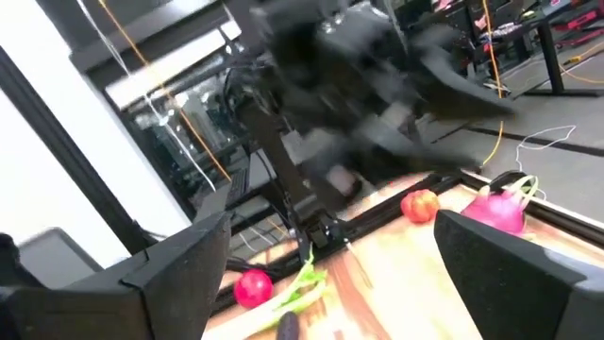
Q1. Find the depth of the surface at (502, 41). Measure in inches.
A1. I'd estimate 90.1 inches.

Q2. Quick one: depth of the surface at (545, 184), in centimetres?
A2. Looks like 185.8 centimetres.

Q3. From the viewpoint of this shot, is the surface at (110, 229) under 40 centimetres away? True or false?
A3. False

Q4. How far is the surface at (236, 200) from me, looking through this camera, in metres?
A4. The camera is 1.185 metres from the surface at (236, 200).

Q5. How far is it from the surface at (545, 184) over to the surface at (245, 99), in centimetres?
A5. Approximately 205.0 centimetres.

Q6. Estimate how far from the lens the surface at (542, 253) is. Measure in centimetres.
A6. Roughly 7.0 centimetres from the viewpoint.

